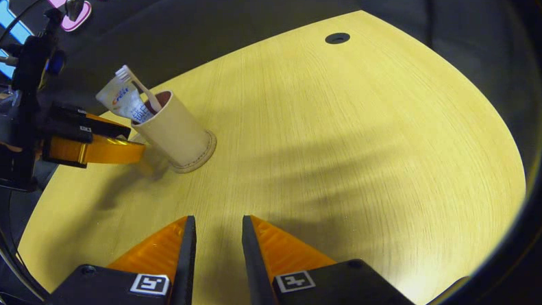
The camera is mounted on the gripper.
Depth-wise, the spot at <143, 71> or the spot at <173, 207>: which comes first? Of the spot at <143, 71> and the spot at <173, 207>, nearest the camera position is the spot at <173, 207>.
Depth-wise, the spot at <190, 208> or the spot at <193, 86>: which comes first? Of the spot at <190, 208> and the spot at <193, 86>, nearest the camera position is the spot at <190, 208>.
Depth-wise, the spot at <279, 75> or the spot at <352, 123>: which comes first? Of the spot at <279, 75> and the spot at <352, 123>, nearest the camera position is the spot at <352, 123>.
